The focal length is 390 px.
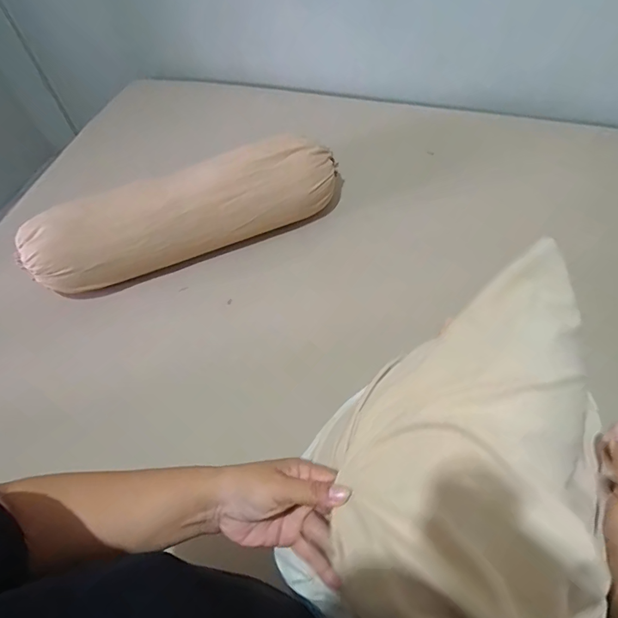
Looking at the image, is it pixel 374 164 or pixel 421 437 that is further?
pixel 374 164

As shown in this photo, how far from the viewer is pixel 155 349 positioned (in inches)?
44.06

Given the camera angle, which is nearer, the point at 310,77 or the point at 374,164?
the point at 374,164

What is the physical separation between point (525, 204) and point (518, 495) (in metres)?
1.33

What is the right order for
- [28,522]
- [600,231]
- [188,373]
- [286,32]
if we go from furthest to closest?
[286,32]
[600,231]
[188,373]
[28,522]

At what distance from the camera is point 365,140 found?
1.46m

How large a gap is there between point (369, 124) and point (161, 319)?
3.301ft

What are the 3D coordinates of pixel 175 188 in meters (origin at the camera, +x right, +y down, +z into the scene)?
(-0.356, -0.318, 1.025)

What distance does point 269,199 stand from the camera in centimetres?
108.4

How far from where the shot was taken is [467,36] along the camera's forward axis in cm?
155.8

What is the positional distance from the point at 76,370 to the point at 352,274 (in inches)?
33.94

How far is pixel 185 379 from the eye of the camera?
1129 millimetres

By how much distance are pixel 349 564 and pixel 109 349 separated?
1043 millimetres

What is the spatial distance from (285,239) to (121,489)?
92.9cm

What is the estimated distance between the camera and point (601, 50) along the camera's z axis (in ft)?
4.77

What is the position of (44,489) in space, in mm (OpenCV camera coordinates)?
(-226, 154, 318)

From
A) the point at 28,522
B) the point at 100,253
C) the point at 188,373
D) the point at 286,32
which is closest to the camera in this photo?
the point at 28,522

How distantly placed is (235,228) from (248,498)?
0.86 metres

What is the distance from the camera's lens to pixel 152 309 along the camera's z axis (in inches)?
43.22

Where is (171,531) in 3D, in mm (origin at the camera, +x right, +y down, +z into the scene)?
(-120, 194, 330)

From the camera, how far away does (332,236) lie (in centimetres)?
119.1

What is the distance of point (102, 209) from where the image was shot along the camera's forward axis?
3.260ft

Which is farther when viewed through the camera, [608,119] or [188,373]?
[608,119]
